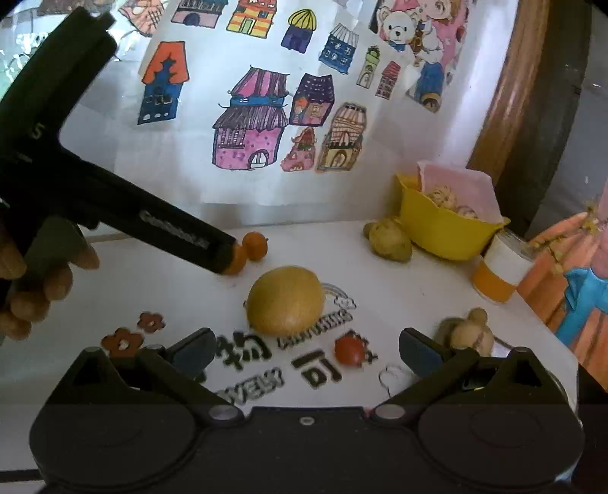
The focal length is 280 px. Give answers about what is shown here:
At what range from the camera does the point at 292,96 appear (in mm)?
262

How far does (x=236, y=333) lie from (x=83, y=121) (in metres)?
0.23

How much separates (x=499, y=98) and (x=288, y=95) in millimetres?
469

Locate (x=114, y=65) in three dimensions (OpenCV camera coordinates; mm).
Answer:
(-161, -165, 152)

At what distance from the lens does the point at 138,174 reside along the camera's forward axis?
0.735ft

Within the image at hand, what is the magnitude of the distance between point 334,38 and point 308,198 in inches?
8.51

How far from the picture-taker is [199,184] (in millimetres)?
269

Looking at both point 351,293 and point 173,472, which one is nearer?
point 173,472

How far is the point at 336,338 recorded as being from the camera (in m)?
0.24

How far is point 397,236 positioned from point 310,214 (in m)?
0.13

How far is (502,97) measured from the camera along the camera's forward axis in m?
0.40

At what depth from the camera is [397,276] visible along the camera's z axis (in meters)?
0.37

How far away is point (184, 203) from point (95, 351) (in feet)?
0.74

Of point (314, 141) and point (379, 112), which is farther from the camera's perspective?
point (379, 112)

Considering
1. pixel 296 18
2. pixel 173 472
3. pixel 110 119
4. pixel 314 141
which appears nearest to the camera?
pixel 173 472

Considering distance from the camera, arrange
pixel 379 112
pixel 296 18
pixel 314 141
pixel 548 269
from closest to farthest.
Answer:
pixel 296 18
pixel 314 141
pixel 379 112
pixel 548 269

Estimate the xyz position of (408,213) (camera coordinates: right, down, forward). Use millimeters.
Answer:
(170, -81, 451)

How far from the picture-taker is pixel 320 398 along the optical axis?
0.606 ft

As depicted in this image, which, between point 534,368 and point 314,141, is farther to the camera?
point 314,141

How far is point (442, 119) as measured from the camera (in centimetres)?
47.9

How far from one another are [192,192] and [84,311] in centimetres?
15.9

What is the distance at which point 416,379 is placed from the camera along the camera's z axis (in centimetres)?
22.3

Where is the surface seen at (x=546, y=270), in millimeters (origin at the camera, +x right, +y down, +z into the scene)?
(641, 23, 558)
